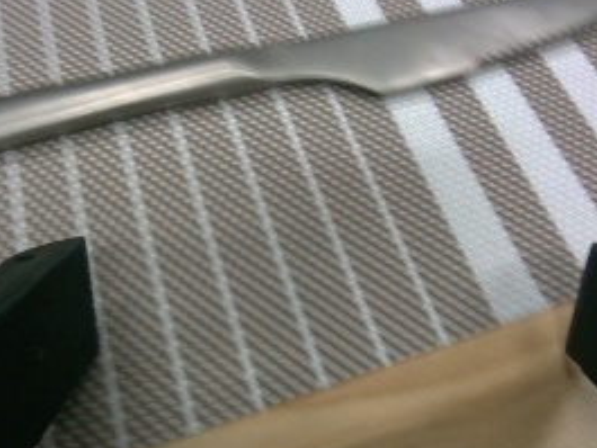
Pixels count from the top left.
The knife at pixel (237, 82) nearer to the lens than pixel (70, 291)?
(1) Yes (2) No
(2) No
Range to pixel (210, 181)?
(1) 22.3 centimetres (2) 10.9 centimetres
(2) 10.9 centimetres
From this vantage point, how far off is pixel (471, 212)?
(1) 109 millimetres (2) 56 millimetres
(1) 109 millimetres
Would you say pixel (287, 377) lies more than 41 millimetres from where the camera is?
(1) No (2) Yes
(2) Yes
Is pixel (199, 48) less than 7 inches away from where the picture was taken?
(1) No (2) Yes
(2) Yes
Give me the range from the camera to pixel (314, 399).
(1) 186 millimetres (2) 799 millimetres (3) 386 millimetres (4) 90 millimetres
(4) 90 millimetres
